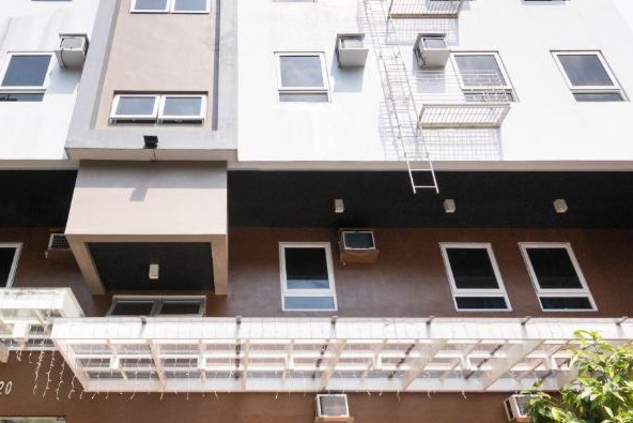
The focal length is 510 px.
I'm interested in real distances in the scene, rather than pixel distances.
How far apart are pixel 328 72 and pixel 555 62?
401 cm

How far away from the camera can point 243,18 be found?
30.3ft

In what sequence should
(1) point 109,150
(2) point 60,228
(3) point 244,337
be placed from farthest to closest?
(2) point 60,228, (1) point 109,150, (3) point 244,337

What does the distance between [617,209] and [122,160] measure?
806cm

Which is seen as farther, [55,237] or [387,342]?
[55,237]

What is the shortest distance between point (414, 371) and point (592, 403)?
72.8 inches

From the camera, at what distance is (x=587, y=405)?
19.8 ft

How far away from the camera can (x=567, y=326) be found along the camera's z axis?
21.0ft

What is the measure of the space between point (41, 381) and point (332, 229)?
504 cm

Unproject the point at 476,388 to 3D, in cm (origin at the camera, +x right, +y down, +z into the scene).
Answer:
(206, 232, 752)

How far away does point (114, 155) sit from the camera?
6958 millimetres

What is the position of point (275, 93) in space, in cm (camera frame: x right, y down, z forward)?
(-71, -197, 834)

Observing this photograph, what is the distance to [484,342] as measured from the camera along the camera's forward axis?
6173mm

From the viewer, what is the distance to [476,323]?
618 centimetres

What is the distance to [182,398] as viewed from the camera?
23.0 ft

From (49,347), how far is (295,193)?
13.6 ft

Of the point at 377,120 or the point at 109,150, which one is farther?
the point at 377,120

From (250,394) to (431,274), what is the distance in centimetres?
350

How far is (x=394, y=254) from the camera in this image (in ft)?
29.1

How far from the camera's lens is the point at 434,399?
298 inches

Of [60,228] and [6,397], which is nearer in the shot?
[6,397]

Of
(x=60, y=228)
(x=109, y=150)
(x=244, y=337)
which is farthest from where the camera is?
(x=60, y=228)

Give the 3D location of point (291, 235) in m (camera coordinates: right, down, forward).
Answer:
(-0.47, 0.38, 8.80)
